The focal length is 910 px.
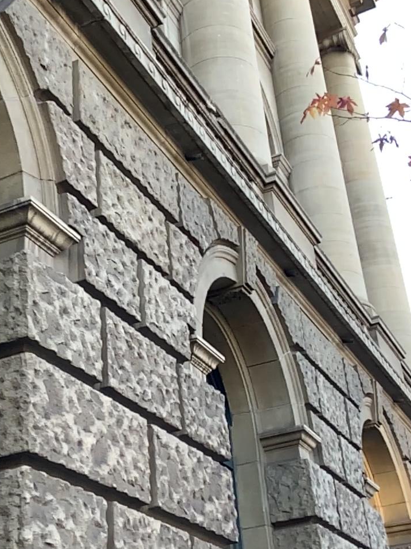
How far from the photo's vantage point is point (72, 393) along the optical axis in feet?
13.8

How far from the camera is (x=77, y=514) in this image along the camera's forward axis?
3.93m

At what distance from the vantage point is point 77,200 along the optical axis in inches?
188

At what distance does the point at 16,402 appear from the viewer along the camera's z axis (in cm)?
384

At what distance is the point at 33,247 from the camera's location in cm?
431

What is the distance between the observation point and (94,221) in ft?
16.0

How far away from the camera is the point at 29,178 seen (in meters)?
4.47
